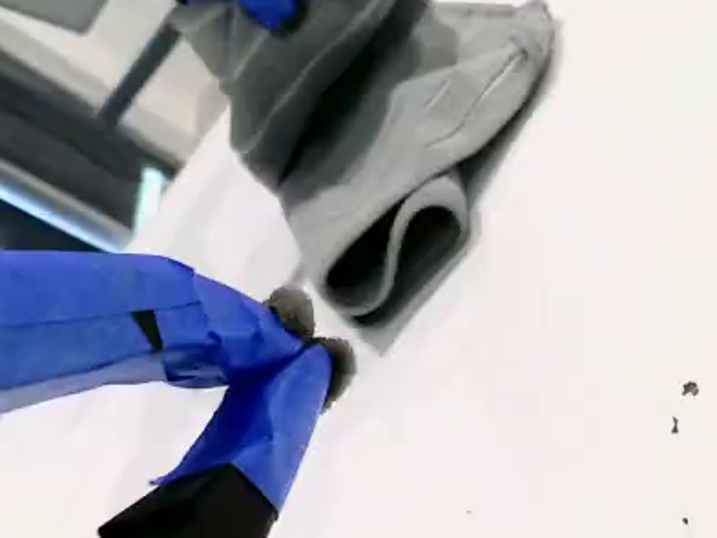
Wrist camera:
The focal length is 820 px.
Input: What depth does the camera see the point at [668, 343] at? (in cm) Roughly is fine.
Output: 19 centimetres.
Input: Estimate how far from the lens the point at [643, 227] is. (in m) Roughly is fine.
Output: 0.21 metres, roughly.
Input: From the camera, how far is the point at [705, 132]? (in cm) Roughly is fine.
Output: Close to 20 centimetres.
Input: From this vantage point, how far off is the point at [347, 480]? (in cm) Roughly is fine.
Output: It's roughly 26 centimetres from the lens.
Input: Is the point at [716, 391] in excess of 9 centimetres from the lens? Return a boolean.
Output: true
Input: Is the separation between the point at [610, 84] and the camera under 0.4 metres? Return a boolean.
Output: true
